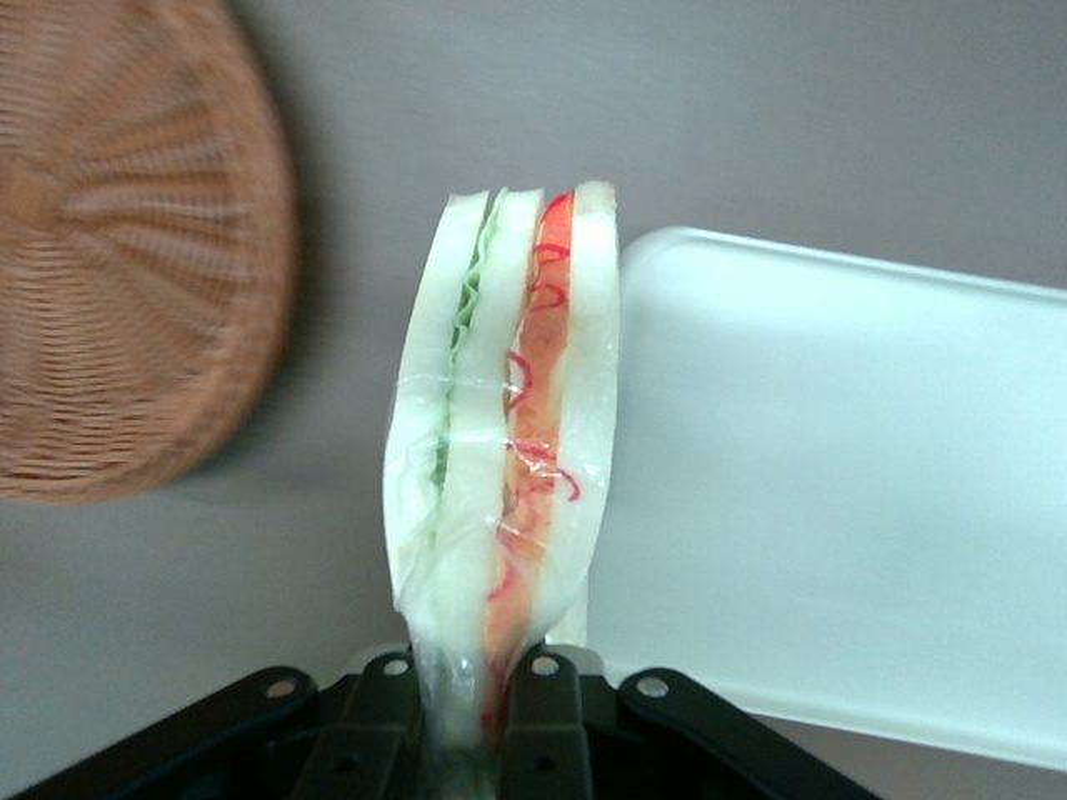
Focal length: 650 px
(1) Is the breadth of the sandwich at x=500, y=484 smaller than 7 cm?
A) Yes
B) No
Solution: A
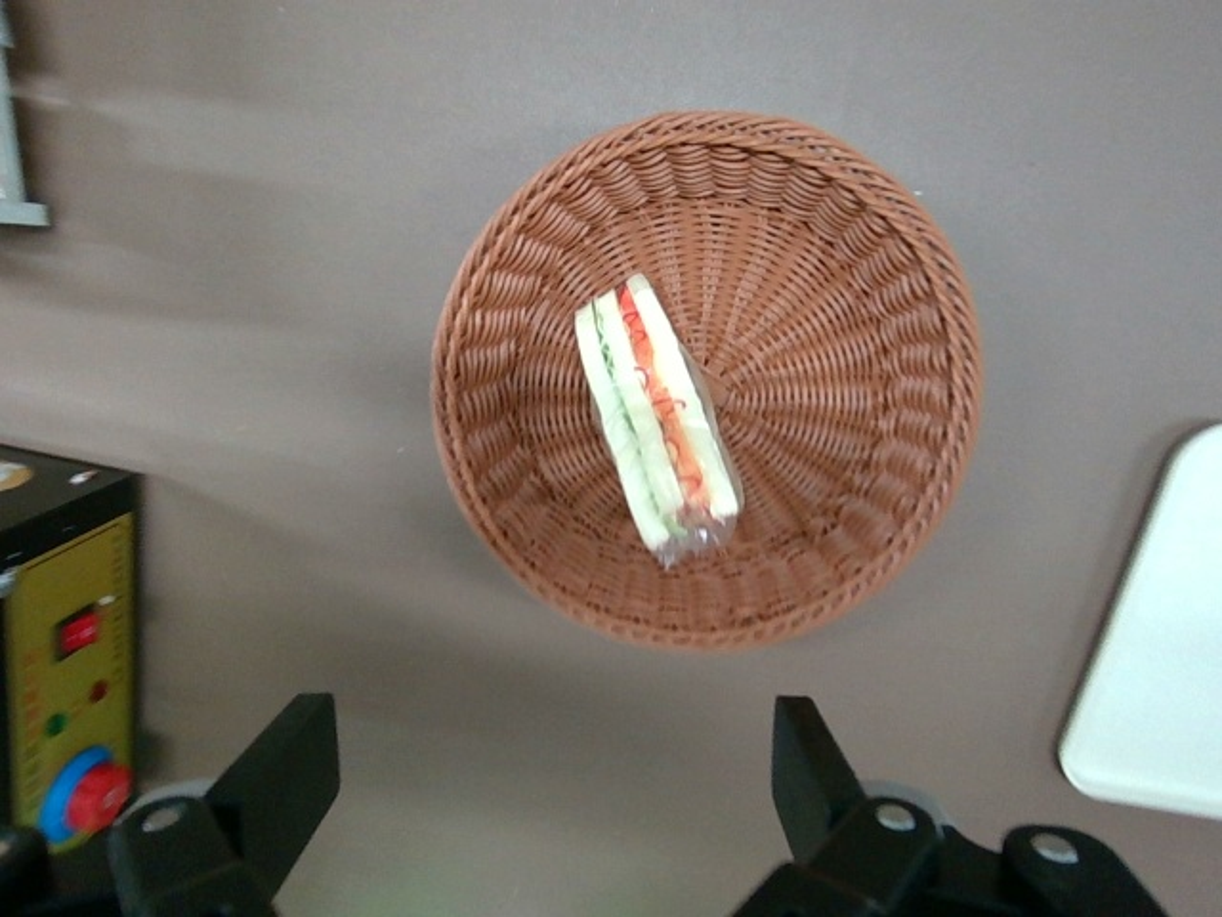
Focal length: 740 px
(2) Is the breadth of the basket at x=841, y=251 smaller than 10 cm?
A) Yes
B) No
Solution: B
